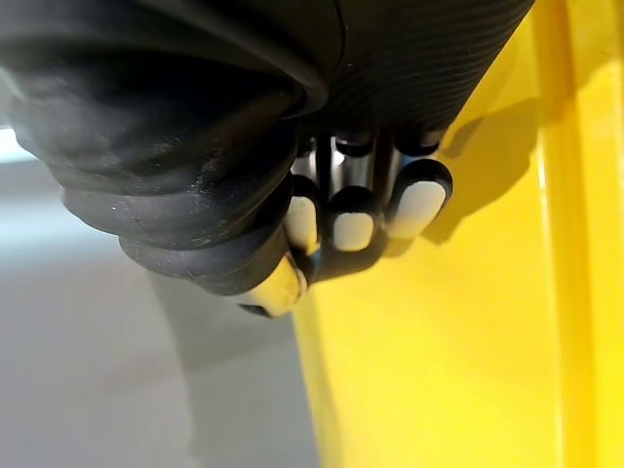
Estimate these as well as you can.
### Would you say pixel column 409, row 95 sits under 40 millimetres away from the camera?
no

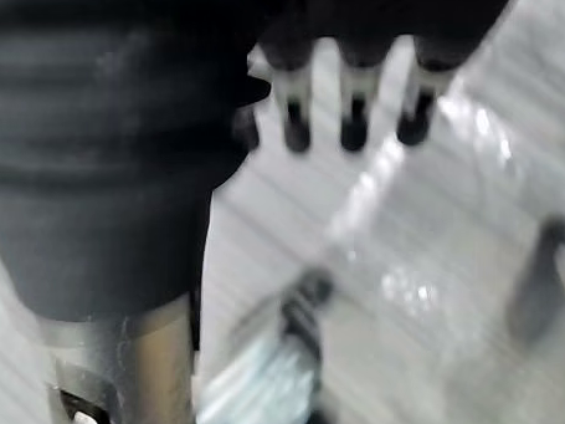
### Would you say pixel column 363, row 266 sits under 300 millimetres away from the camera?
no

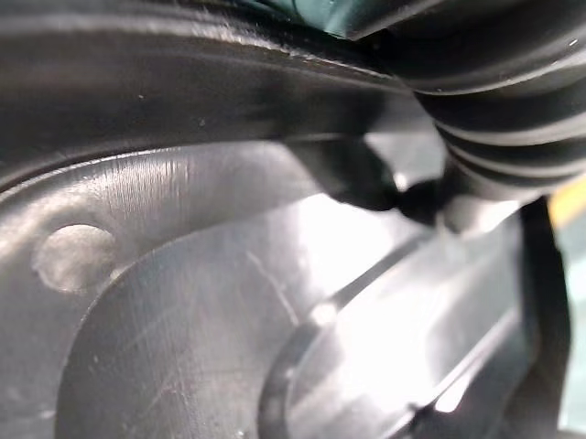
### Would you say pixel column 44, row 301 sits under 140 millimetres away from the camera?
yes

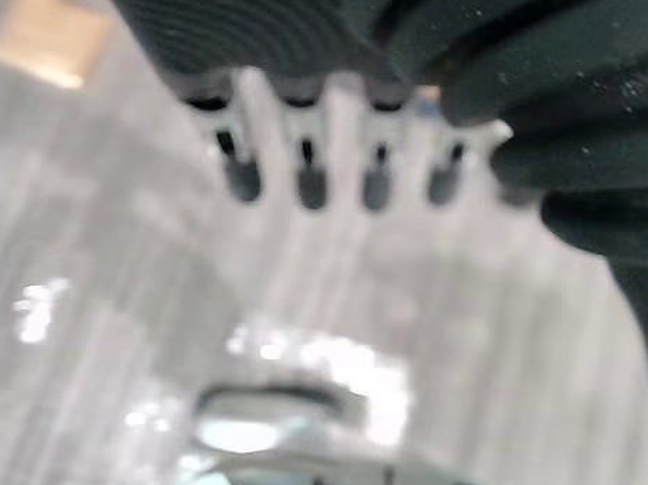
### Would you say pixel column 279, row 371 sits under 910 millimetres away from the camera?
yes

